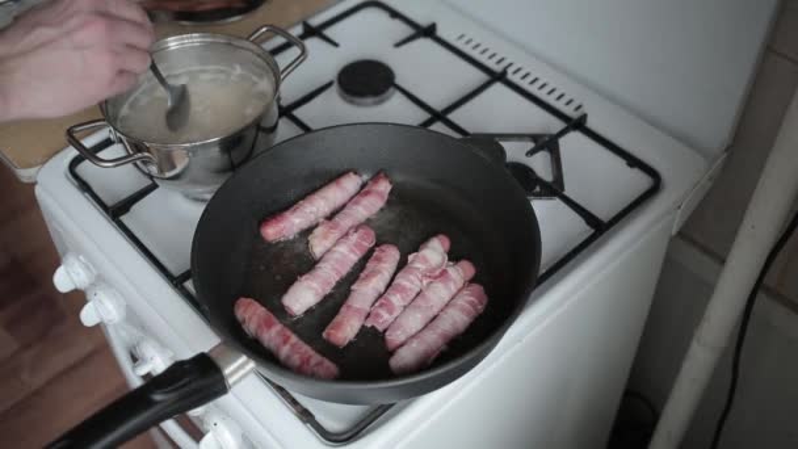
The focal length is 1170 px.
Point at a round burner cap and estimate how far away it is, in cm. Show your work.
Location: (366, 82)
Opposite edges: (337, 83), (393, 82)
Size in pixels = √((393 - 337)² + (83 - 82)²) = 56 px
Actual size ≈ 6.6 cm
Distance from the camera = focal length · actual size / size in pixels = 1170 · 6.6 / 56 = 137.9 cm
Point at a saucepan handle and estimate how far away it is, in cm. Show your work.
Location: (93, 155)
Opposite edges: (67, 131), (154, 163)
Size in pixels = √((154 - 67)² + (163 - 131)²) = 93 px
Actual size ≈ 9.7 cm
Distance from the camera = focal length · actual size / size in pixels = 1170 · 9.7 / 93 = 122.0 cm
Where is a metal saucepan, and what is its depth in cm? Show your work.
Location: (204, 151)
Opposite edges: (106, 167), (303, 43)
Size in pixels = √((303 - 106)² + (167 - 43)²) = 233 px
Actual size ≈ 24.7 cm
Distance from the camera = focal length · actual size / size in pixels = 1170 · 24.7 / 233 = 124.0 cm
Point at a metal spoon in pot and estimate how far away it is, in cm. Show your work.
Location: (173, 100)
Opposite edges: (154, 61), (183, 126)
Size in pixels = √((183 - 154)² + (126 - 61)²) = 71 px
Actual size ≈ 7.9 cm
Distance from the camera = focal length · actual size / size in pixels = 1170 · 7.9 / 71 = 130.2 cm
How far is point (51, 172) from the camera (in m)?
1.31
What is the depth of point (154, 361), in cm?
123.6
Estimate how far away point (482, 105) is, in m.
1.39
